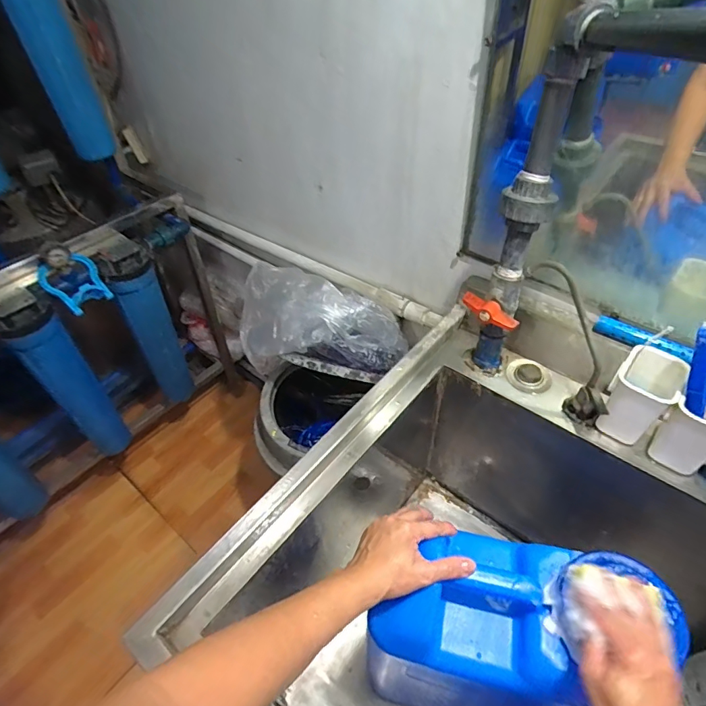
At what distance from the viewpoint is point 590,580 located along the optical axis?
1.513ft

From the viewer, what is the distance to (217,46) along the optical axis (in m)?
0.975

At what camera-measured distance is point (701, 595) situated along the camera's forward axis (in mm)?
895

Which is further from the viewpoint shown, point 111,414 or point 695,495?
point 111,414

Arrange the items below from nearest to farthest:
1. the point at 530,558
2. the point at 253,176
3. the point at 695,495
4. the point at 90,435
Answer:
the point at 530,558 < the point at 695,495 < the point at 253,176 < the point at 90,435

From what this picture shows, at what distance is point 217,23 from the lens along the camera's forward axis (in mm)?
930

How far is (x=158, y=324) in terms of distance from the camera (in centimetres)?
128.2

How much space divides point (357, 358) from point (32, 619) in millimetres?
1304

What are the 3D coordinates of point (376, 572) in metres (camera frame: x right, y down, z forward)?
(0.025, 0.230, 0.471)

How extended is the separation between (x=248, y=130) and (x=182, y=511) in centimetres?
124.8

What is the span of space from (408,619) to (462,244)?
61.6 cm

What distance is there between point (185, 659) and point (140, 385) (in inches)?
66.28

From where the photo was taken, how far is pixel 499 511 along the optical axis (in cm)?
95.5

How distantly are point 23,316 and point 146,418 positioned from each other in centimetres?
76.3

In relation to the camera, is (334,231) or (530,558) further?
(334,231)

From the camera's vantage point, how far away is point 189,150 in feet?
4.377

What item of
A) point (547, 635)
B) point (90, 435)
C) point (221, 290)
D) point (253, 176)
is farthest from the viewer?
point (221, 290)

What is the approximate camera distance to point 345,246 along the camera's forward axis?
3.503ft

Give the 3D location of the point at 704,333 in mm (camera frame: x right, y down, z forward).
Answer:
(410, -22, 523)

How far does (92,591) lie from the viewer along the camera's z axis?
1425 mm

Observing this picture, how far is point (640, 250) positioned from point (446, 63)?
38.8 cm

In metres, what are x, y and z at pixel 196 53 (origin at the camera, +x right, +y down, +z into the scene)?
(-0.363, -0.692, 1.036)

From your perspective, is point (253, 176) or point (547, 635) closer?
point (547, 635)
